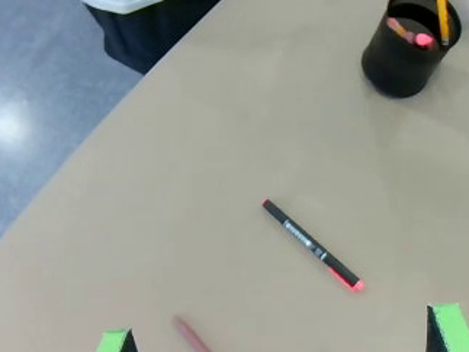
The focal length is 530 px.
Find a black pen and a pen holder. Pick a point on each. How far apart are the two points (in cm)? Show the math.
Black pen: at (304, 237), depth: about 53.2 cm
Pen holder: at (397, 64), depth: about 54.1 cm
Gap in the image plane: about 20.6 cm
Depth gap = 54.1 - 53.2 = 0.9 cm
Distance = sqrt(gap in the image plane^2 + depth gap^2) = sqrt(20.6^2 + 0.9^2) = 20.6 cm
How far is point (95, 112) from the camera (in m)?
1.714
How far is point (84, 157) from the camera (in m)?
0.591
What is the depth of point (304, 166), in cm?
57.1
